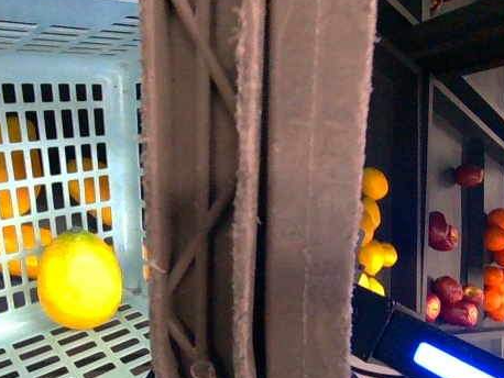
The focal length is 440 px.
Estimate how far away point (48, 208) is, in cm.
34.8
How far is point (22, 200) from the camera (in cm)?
33.5
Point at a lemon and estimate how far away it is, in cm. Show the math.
Location: (80, 286)
Edge pixels: (39, 278), (121, 278)
Size in pixels = 121 − 39 = 82 px
Physical size ≈ 6.2 cm
Depth = focal length × physical size / size in pixels = 440 × 6.2 / 82 = 33.3 cm
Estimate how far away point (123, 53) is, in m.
0.326
